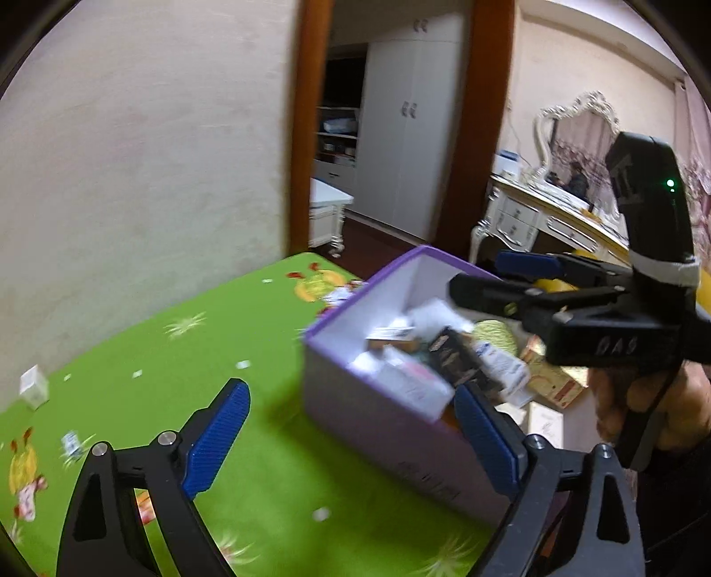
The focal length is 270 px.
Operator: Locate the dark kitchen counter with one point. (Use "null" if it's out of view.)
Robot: null
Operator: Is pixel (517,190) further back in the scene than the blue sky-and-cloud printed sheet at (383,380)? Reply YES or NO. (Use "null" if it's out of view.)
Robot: null
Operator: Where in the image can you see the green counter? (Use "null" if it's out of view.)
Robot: (178,355)
